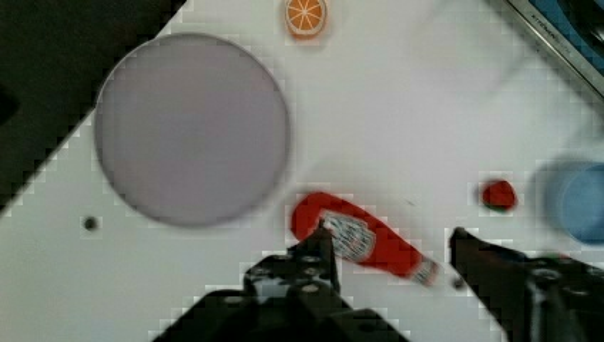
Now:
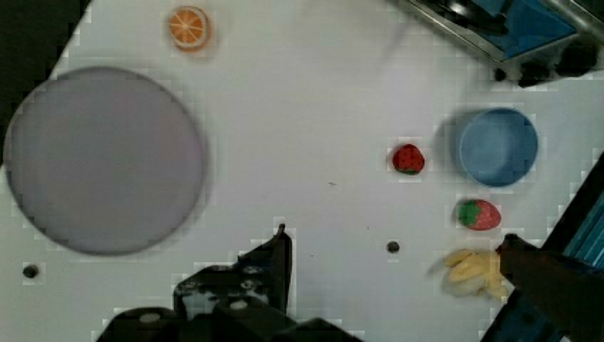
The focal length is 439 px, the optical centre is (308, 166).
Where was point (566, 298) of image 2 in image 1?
on the gripper
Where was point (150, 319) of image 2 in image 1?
on the gripper
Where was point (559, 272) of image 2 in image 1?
on the gripper
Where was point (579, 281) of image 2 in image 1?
on the gripper
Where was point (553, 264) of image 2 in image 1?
on the gripper
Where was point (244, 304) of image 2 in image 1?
on the gripper
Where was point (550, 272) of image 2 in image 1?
on the gripper
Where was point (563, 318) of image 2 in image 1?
on the gripper
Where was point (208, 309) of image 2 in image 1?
on the gripper
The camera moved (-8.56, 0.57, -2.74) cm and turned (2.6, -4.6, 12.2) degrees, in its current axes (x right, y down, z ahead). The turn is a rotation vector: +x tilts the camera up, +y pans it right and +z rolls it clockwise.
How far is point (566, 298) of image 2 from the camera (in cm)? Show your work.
Match in image 1: it moves with the camera, so can't triangulate
Estimated depth ≈ 13.0 cm
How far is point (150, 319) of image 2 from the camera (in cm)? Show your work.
Match in image 1: it moves with the camera, so can't triangulate
Estimated depth ≈ 9.5 cm
